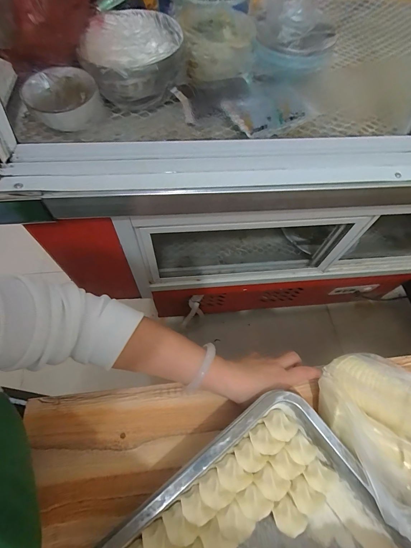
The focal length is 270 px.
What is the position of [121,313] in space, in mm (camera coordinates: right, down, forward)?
(-105, 50, 341)

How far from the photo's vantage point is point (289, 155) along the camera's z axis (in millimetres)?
386

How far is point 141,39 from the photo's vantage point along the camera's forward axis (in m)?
0.430

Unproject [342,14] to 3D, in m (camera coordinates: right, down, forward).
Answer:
(0.330, -0.624, 0.657)

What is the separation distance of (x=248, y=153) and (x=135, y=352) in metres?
0.304

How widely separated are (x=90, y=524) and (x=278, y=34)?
0.721 meters

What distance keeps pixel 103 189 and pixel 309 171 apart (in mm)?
293

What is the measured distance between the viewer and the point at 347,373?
1.206 feet

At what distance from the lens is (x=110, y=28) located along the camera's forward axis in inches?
17.77

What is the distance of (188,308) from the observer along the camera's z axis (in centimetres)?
102.8

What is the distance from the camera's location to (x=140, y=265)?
0.630 m

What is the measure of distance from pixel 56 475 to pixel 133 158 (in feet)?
1.348

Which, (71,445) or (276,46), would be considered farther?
(276,46)

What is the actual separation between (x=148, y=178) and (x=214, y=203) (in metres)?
0.101

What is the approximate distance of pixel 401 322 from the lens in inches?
45.47

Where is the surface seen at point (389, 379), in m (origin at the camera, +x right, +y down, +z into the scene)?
(0.235, 0.135, 0.348)

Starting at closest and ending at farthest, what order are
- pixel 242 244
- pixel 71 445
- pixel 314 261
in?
pixel 71 445 → pixel 314 261 → pixel 242 244

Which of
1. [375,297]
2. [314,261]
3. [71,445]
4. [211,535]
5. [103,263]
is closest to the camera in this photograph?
[211,535]

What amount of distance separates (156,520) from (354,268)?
68.6 centimetres

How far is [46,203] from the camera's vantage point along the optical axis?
0.375m

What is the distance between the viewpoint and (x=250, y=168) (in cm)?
38.8

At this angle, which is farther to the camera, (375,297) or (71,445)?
(375,297)

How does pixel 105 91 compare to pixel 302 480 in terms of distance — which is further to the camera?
pixel 105 91
